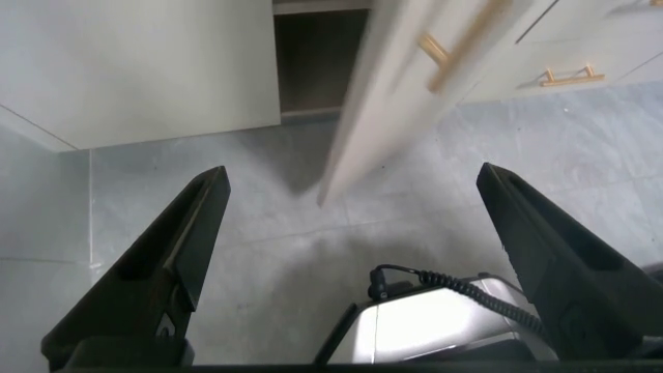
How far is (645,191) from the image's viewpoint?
90.0 centimetres

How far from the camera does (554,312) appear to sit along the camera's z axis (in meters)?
0.09

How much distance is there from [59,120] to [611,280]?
67.3cm

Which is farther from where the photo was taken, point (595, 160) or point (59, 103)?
point (595, 160)

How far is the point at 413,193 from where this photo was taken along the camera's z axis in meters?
0.82

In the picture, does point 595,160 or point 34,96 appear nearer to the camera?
point 34,96

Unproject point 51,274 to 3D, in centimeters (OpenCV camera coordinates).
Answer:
(-48.0, 14.8, 57.3)

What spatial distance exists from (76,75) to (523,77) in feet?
2.63

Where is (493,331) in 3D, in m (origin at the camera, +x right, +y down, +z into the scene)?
(0.257, 0.223, 0.520)

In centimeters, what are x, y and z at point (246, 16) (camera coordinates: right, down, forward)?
(-9.9, -20.5, 39.7)

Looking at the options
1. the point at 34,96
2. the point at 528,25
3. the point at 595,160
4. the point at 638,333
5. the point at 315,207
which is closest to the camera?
the point at 638,333

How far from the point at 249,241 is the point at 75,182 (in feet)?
1.18

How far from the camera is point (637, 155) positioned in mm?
927

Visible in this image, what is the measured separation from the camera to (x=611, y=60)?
72.1 cm

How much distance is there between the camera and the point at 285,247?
752 mm

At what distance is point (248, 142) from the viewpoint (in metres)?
0.79

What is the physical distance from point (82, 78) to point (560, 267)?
55.3 cm

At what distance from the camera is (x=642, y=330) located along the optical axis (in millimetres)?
67

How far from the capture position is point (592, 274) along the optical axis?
81mm

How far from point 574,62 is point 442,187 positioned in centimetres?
37.4

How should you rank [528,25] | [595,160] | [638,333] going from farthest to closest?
[595,160] > [528,25] > [638,333]

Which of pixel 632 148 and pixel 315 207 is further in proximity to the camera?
pixel 632 148

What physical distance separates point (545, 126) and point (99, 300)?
1.08 meters
